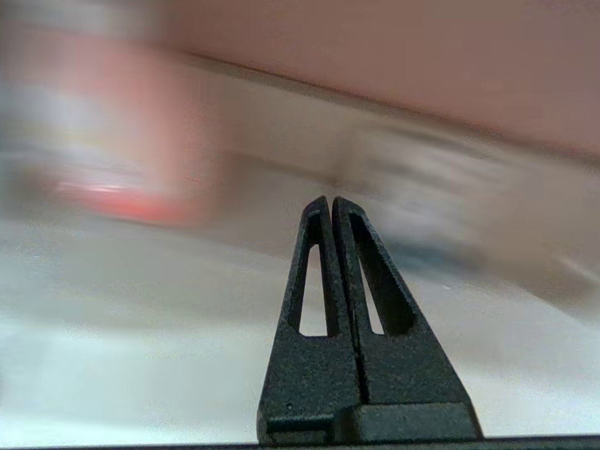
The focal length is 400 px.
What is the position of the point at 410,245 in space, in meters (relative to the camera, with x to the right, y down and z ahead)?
(0.104, 0.019, 0.378)

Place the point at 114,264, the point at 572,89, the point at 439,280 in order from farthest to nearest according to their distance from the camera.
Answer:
the point at 439,280, the point at 114,264, the point at 572,89

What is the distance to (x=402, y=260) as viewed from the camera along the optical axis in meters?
0.388

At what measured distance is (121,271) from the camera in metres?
0.316

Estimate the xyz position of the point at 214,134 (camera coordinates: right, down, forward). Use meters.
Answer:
(-0.072, -0.076, 0.339)

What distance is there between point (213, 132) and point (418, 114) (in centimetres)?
16.6

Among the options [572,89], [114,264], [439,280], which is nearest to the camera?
[572,89]

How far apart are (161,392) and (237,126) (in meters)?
0.231

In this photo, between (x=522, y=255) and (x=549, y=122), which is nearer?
(x=549, y=122)

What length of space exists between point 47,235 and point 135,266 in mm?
66

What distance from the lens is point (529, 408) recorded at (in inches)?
13.55

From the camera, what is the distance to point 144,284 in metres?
0.323

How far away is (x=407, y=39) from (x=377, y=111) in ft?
0.192

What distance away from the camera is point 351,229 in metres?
0.112

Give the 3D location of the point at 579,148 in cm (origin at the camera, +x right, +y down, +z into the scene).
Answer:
(21.5, -5.9, 30.2)

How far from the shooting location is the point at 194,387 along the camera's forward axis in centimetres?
33.2

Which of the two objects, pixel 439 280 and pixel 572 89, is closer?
pixel 572 89

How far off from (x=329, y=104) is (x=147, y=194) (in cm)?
15.0

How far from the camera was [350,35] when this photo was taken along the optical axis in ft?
0.851

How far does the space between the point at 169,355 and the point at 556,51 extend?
366 mm

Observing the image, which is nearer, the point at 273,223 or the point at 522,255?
the point at 273,223

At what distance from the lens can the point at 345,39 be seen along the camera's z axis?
262mm

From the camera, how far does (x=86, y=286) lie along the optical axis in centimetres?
32.8
